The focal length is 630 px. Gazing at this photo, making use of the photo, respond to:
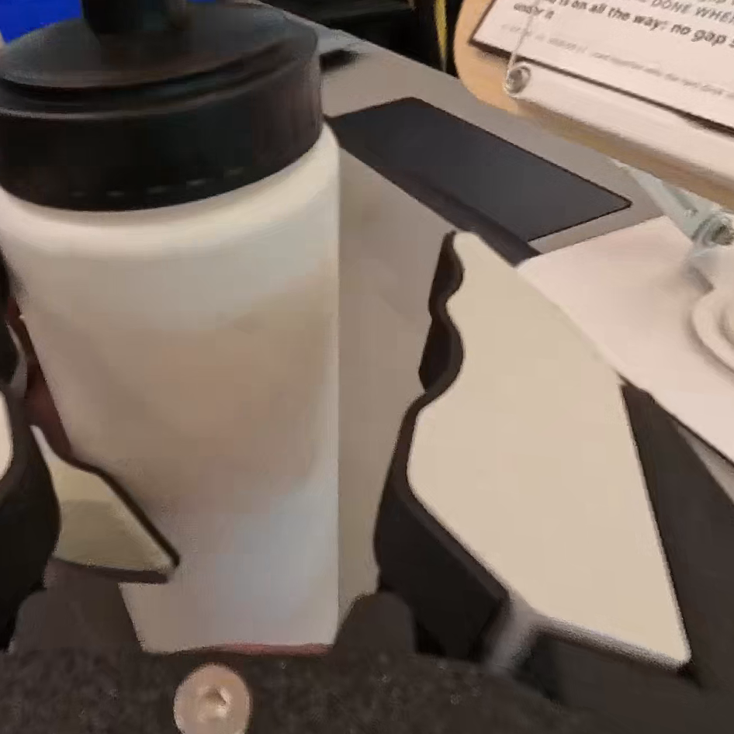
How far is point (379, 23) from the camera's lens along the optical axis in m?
1.13

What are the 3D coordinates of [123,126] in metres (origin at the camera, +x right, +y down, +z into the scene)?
(-0.033, -0.033, 0.076)

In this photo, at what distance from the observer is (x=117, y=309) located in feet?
0.30

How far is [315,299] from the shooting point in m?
0.11

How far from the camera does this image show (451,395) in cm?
9.0

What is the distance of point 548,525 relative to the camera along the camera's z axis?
0.08m

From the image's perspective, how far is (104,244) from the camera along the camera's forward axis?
8.5 cm

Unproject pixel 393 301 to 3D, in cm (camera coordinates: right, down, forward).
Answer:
(1.1, -4.2, 37.9)

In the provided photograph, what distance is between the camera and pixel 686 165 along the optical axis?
0.24 meters

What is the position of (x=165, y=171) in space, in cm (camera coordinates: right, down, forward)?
(-2.8, -2.8, 8.1)

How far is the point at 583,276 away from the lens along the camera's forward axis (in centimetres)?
39.5

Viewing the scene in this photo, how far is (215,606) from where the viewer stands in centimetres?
15.9
